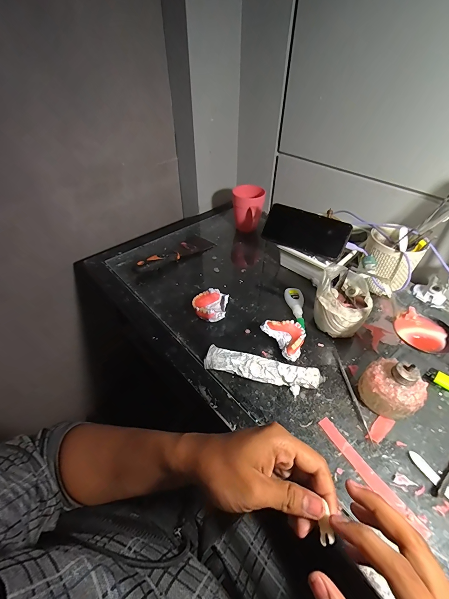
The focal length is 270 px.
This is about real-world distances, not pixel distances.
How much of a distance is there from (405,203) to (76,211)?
69.1 cm

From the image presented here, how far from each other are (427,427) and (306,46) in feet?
2.318

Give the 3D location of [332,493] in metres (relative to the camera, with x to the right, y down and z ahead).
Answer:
(0.094, 0.169, 0.239)

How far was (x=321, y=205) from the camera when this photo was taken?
0.692 meters

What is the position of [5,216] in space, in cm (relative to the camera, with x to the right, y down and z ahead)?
(-41.1, -15.5, 51.4)

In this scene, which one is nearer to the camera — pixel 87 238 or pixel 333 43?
pixel 333 43

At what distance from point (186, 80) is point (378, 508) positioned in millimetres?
766

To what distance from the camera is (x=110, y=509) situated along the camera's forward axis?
32.9 cm

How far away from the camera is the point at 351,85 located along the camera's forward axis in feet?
1.793

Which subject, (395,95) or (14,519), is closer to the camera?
(14,519)

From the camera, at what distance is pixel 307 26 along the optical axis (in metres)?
0.526

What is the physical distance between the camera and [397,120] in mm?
521

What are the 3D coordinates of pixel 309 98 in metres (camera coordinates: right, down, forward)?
(0.184, -0.431, 0.590)

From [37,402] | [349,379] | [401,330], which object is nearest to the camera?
[401,330]

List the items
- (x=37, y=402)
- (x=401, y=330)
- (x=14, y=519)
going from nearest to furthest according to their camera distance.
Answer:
(x=14, y=519)
(x=401, y=330)
(x=37, y=402)

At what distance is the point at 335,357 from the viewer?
0.450 meters

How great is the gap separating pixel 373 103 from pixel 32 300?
34.72 inches

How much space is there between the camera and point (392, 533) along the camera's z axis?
216 mm

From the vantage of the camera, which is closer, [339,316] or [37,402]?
[339,316]

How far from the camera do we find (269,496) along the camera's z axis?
23.2cm

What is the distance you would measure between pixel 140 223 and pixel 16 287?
33.6cm

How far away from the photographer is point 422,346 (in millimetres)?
346

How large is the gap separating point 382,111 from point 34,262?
2.635 ft
